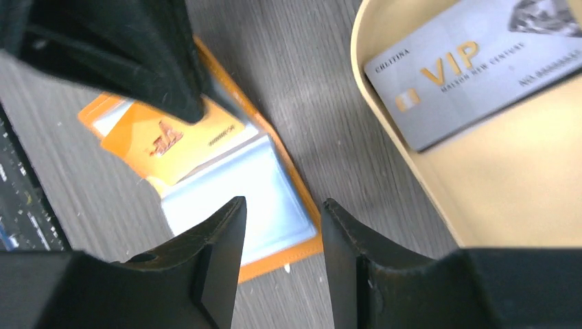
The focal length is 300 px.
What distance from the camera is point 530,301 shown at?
3.0cm

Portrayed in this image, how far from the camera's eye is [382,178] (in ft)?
0.591

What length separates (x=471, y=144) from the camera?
0.524ft

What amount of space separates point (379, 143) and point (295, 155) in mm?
52

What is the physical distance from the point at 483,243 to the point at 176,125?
19.5cm

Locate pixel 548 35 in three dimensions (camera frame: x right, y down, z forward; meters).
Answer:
(0.117, -0.060, 0.132)

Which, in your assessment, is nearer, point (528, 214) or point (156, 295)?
point (156, 295)

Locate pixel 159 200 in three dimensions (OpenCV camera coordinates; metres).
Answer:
(-0.097, 0.025, 0.224)

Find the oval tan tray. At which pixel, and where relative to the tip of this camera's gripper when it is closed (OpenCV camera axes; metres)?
(521, 178), offset (0.130, -0.012, 0.010)

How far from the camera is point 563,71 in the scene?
0.134 m

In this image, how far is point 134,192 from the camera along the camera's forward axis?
0.228 metres

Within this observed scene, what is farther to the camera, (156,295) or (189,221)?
(189,221)

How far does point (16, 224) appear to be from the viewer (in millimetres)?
268

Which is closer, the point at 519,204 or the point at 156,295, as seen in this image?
the point at 156,295

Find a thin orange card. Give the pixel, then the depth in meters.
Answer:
(172, 140), 0.184 meters

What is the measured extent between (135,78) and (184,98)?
0.023 metres

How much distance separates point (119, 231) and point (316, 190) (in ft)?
0.555

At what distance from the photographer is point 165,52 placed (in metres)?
0.123

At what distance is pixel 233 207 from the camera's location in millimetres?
126
